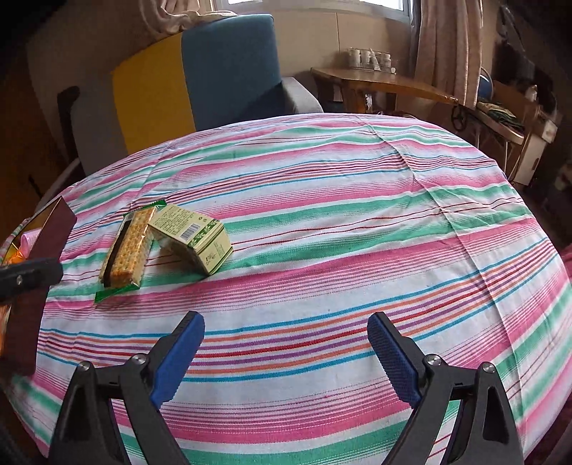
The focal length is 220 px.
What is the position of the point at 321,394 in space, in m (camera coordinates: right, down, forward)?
(0.020, 0.078, 0.100)

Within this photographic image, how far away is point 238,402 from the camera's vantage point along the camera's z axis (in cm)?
10.0

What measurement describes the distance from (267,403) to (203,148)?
1.099 ft

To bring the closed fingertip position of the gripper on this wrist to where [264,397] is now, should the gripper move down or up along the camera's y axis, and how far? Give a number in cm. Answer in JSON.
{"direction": "down", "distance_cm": 4.4}

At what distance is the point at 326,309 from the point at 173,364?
9.4cm

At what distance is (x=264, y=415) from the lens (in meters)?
0.095

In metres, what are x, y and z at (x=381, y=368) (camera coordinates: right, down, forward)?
(0.055, 0.067, 0.105)

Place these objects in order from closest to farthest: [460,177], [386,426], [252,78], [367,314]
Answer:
1. [386,426]
2. [367,314]
3. [460,177]
4. [252,78]

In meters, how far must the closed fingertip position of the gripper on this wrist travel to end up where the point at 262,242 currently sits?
0.064

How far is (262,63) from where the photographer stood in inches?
24.09

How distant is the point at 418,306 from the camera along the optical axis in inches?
4.93

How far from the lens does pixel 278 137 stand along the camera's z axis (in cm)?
28.5

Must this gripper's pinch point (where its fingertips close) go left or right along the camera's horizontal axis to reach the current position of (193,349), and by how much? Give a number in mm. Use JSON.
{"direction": "left", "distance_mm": 47}

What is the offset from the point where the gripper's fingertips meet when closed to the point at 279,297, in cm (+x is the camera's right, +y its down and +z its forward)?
(-0.5, -0.6, 1.2)

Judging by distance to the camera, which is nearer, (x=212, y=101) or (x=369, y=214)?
(x=369, y=214)

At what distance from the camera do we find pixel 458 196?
18.5 centimetres

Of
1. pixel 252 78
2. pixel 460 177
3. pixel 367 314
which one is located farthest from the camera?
pixel 252 78

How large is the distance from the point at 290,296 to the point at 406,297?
0.079 m

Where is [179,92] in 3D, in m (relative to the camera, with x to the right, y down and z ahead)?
(-0.430, -0.645, 0.645)

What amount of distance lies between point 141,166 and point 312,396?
408 mm

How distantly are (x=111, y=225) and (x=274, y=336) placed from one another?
0.812ft

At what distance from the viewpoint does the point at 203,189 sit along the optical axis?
0.754 feet

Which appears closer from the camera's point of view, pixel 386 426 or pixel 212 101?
pixel 386 426

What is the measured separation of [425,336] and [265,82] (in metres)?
0.918

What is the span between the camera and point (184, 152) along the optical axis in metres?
0.302

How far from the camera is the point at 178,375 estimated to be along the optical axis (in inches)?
2.96

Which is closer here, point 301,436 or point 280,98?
point 301,436
